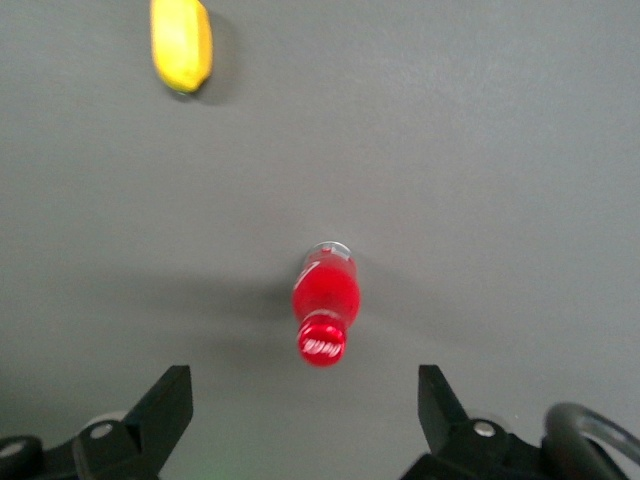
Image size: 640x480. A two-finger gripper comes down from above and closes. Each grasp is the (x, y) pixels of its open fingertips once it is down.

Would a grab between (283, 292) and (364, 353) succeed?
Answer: Yes

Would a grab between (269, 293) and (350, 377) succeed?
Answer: Yes

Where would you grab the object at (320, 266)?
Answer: [[283, 314], [363, 316]]

